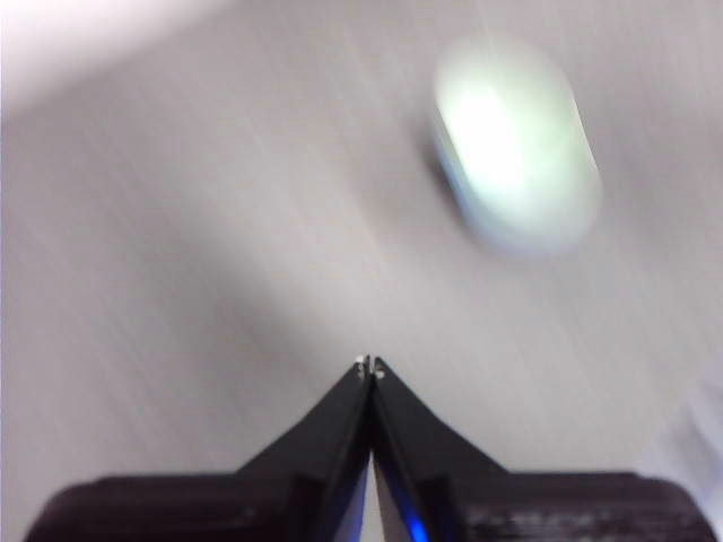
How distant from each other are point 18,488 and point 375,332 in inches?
13.00

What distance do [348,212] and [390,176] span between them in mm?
70

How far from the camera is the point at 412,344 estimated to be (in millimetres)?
499

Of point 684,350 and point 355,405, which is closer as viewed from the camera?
point 355,405

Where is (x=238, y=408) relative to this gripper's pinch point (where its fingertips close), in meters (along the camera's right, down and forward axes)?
(-0.118, 0.096, 0.331)

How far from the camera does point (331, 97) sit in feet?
2.133

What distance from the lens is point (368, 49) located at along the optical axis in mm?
684

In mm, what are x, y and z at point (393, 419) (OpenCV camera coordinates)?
(4, 28, 97)

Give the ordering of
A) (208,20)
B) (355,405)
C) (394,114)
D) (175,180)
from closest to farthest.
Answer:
(355,405) → (175,180) → (394,114) → (208,20)

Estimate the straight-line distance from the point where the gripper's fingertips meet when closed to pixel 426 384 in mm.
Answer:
361

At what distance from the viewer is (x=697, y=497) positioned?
437 mm

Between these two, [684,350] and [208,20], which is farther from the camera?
[208,20]

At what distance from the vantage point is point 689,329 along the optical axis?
1.695 feet

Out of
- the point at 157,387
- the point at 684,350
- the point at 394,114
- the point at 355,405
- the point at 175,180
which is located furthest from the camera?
the point at 394,114

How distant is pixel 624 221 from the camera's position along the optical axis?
22.73 inches

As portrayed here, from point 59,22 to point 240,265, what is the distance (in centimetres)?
42.5

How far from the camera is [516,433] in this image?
46.2 centimetres

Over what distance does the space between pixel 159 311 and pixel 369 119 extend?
0.335 metres

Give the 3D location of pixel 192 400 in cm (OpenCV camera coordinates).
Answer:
(-16.0, 11.6, 46.6)

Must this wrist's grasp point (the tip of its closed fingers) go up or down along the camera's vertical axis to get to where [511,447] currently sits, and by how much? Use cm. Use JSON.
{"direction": "down", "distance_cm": 12.9}

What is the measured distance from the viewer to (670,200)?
595 mm

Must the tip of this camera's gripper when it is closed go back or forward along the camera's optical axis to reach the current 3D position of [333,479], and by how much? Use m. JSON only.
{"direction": "back", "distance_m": 0.053}

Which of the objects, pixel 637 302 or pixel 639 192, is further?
pixel 639 192

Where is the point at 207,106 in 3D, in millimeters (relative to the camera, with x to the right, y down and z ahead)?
(-202, -206, 641)

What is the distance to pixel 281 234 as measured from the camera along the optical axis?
0.556m

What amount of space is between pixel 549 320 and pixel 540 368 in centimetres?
5.3

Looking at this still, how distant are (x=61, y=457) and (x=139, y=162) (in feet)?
1.078
